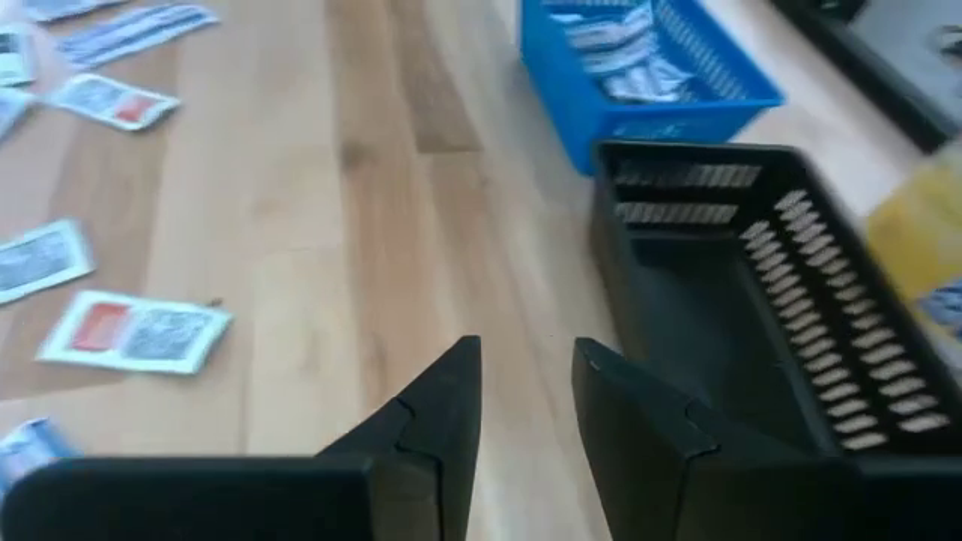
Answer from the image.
Input: What is the maximum extent of the narrow white strip packet at [111, 102] (inches)?
Output: 2in
